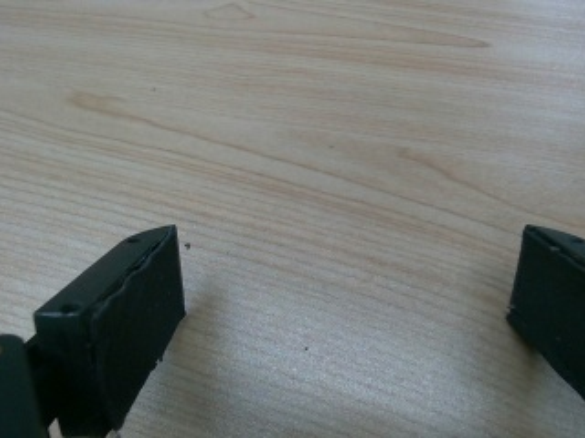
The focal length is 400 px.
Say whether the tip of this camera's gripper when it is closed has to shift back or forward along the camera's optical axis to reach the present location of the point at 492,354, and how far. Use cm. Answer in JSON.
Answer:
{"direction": "back", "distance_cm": 2.1}

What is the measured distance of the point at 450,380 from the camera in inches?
3.50

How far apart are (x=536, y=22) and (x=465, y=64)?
3.8cm

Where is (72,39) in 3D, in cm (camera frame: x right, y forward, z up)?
(-8.6, 16.0, 7.1)

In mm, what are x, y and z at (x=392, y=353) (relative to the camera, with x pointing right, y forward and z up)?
(24, 93, -32)

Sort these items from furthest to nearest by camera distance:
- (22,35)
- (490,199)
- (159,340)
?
(22,35) → (490,199) → (159,340)

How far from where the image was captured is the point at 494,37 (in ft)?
0.468

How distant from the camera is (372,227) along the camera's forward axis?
0.109m

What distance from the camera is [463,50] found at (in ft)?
0.461

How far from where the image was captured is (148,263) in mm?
74

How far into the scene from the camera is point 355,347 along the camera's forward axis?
0.309ft

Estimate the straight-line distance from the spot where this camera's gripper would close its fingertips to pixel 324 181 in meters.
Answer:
0.019

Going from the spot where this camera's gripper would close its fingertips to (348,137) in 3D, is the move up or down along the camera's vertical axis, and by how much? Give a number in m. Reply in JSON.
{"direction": "up", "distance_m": 0.032}

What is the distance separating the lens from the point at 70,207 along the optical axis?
12.1cm

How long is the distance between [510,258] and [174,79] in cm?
12.4

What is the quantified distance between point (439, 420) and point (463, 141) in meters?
0.080

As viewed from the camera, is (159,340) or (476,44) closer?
(159,340)

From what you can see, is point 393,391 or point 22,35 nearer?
point 393,391

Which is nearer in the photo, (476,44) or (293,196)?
(293,196)

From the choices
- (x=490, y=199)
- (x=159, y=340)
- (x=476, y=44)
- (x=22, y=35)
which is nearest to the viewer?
(x=159, y=340)

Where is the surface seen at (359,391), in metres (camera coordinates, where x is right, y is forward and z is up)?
(0.015, 0.090, -0.039)

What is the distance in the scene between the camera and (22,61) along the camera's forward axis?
0.155m

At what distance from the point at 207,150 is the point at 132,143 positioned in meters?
0.025

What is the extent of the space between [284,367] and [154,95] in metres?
0.102

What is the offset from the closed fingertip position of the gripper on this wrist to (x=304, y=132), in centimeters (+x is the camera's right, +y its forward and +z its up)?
(-1.1, 1.6, 3.4)

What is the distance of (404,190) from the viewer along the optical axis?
0.114 meters

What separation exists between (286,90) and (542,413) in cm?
11.7
